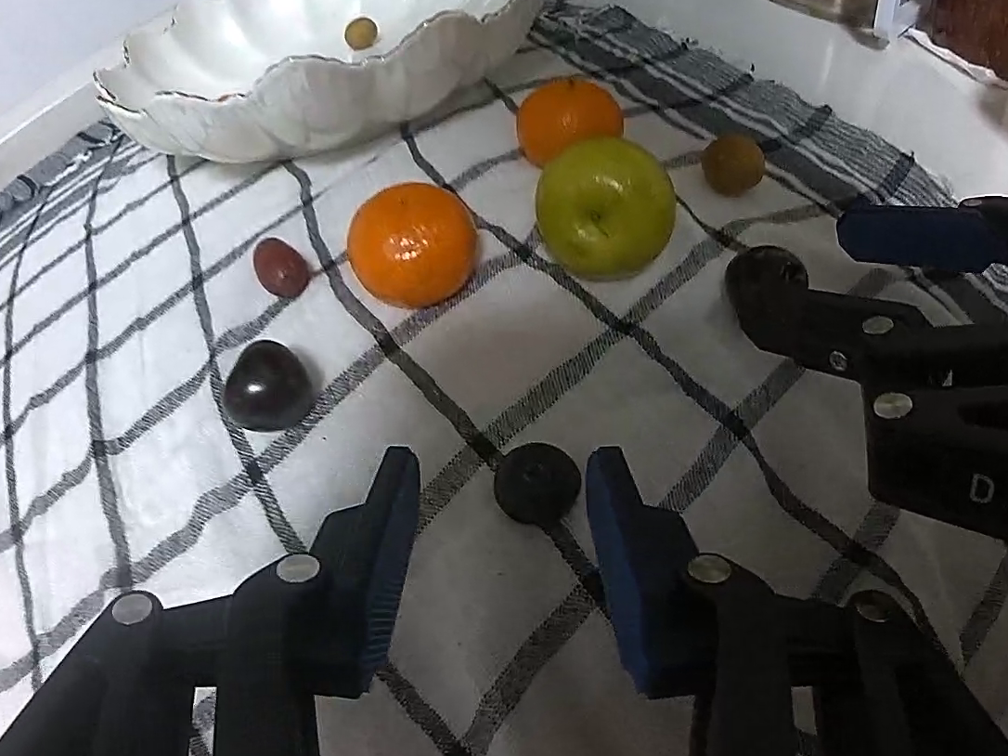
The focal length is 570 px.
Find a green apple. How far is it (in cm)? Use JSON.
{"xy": [603, 198], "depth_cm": 17.2}
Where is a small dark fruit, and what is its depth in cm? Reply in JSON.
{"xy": [268, 387], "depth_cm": 15.9}
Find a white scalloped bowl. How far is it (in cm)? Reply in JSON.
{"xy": [212, 106], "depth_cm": 20.4}
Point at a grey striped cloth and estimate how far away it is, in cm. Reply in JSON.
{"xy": [26, 449], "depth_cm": 16.9}
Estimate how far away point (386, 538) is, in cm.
8.7
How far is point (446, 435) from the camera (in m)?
0.164
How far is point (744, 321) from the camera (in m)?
0.145
